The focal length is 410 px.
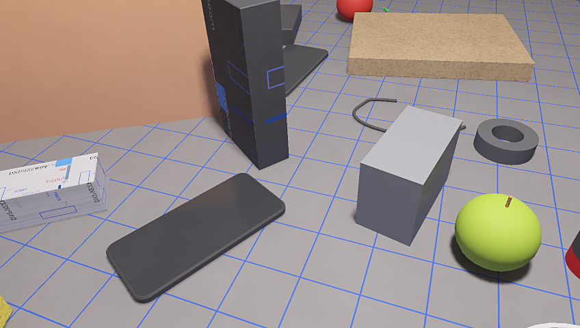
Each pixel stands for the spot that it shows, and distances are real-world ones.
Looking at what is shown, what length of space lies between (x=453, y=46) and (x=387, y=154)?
34.4 cm

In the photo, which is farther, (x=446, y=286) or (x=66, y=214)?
(x=66, y=214)

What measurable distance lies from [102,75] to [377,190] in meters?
0.341

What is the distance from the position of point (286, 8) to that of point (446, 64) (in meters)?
0.326

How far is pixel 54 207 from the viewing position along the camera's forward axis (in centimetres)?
38.3

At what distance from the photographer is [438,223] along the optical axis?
0.370 metres

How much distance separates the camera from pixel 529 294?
0.312 m

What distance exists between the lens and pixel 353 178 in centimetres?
42.4

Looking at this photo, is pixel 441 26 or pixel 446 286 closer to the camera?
pixel 446 286

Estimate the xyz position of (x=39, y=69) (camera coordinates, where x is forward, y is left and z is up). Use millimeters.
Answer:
(454, 279, 105)

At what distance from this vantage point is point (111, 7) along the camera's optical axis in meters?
0.427

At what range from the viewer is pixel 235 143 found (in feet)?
1.560

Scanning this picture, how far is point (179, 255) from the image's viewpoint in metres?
0.344

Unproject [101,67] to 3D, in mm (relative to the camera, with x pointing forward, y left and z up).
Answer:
(465, 214, 109)

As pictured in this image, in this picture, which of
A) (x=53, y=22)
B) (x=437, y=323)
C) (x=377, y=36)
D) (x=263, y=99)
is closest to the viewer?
(x=437, y=323)

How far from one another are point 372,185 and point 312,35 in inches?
17.89

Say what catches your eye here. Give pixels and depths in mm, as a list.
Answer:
- block (405, 173): 317 mm
- phone (192, 236): 361 mm
- box (438, 46): 596 mm

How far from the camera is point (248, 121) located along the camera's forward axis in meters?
0.411
